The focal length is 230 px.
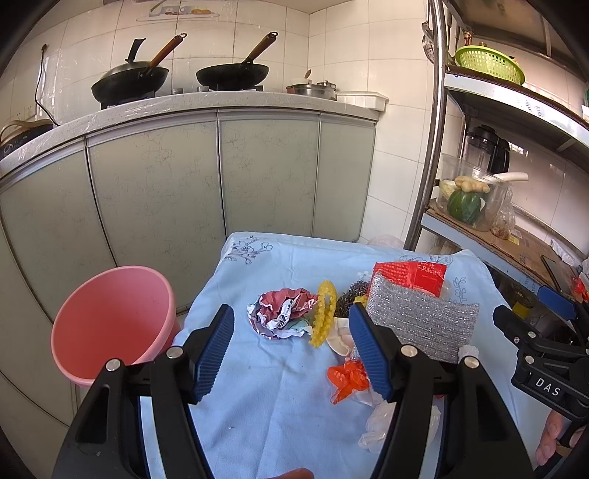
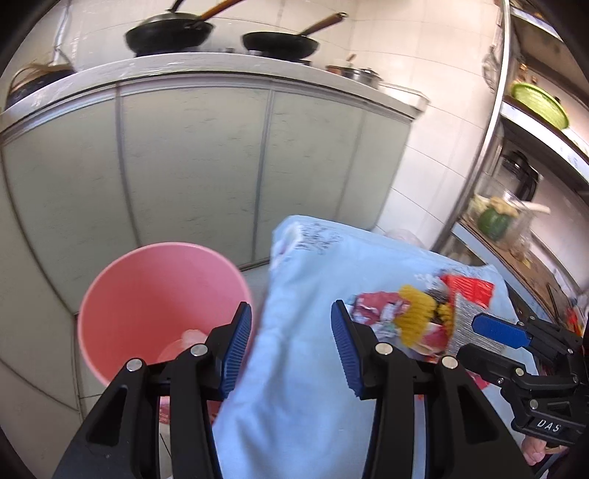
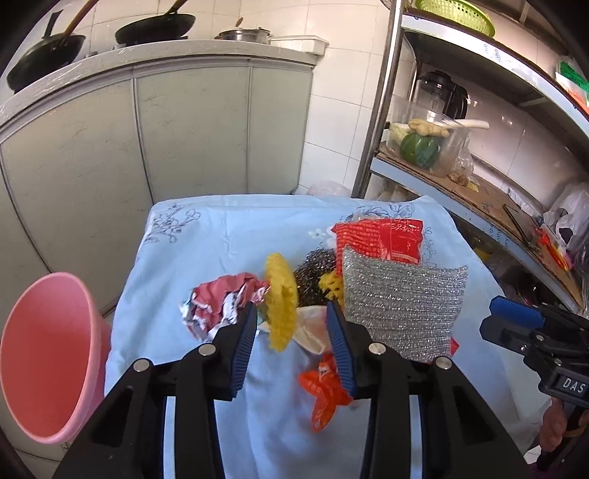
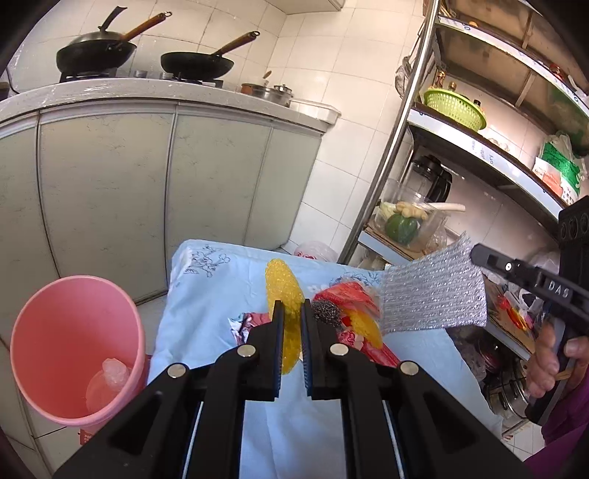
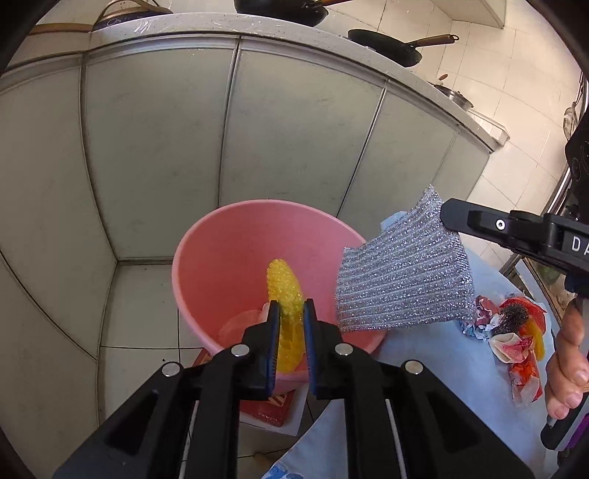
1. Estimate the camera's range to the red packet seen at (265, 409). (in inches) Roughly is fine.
About 12 inches.
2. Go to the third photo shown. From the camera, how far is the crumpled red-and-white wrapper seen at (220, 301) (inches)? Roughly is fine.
About 6 inches.
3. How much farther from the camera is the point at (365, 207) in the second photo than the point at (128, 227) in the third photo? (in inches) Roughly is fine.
22 inches.
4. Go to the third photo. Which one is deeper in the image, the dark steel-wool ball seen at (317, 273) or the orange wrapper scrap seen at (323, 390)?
The dark steel-wool ball.
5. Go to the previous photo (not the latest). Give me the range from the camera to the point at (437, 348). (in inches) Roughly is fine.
About 14 inches.
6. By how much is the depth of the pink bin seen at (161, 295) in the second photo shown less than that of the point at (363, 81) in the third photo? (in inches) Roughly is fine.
15 inches.
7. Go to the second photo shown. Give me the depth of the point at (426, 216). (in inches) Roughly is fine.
About 39 inches.
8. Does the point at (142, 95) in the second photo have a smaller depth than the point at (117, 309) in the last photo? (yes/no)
Yes.
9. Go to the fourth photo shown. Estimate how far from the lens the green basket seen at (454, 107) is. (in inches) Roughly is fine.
About 16 inches.
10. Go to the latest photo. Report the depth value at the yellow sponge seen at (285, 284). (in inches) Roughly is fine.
About 6 inches.
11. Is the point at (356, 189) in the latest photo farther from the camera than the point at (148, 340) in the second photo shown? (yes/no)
Yes.
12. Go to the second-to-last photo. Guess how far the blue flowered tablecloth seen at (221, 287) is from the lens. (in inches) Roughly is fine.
About 13 inches.
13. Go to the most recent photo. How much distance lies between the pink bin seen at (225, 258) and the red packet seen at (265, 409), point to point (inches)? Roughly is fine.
About 10 inches.
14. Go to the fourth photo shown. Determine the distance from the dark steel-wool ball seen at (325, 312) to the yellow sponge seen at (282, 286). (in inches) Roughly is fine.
About 6 inches.
